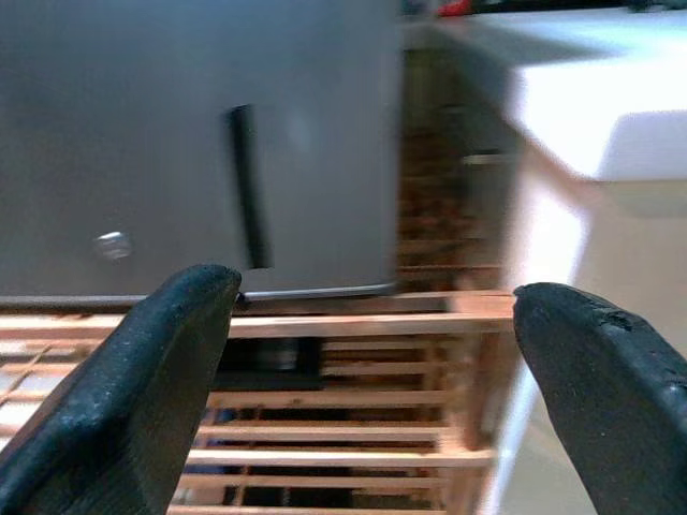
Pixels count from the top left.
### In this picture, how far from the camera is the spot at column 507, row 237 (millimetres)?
around 326 millimetres

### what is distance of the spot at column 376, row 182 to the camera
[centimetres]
around 28.2 centimetres

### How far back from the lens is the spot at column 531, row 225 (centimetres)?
around 29.2 centimetres

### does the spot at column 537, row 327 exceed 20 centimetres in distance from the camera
nope

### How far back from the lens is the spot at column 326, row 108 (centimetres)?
around 25.8 centimetres

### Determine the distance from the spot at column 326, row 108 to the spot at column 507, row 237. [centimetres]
around 16.7 centimetres

